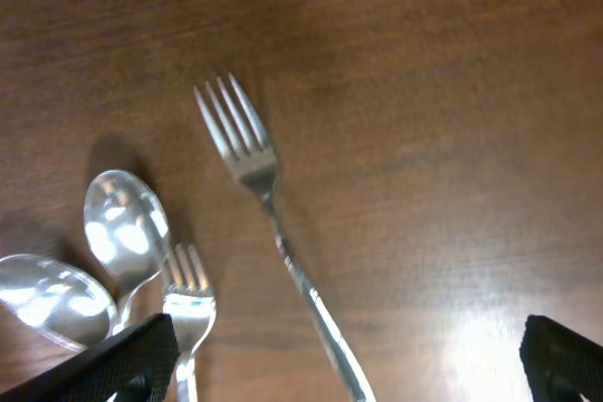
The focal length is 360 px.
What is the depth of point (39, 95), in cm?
17.3
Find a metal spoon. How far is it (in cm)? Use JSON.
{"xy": [123, 213], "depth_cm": 18.1}
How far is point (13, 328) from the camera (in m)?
0.199
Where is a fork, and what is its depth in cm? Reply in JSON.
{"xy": [242, 143], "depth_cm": 18.0}
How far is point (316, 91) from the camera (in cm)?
17.6
